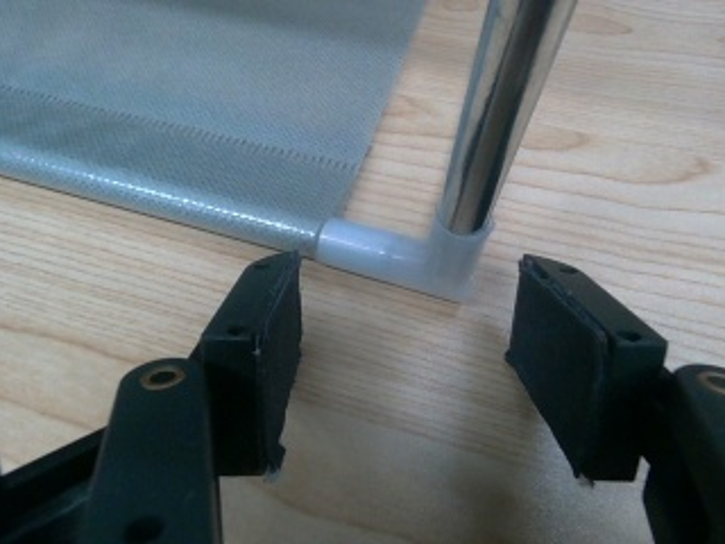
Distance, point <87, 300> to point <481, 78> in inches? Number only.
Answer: 3.9
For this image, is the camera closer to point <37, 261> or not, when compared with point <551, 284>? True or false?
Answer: false
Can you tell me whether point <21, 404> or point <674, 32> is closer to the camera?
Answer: point <21, 404>
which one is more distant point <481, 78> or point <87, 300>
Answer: point <87, 300>
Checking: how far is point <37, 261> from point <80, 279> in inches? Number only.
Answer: 0.5
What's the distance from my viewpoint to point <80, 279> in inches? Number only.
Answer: 4.6
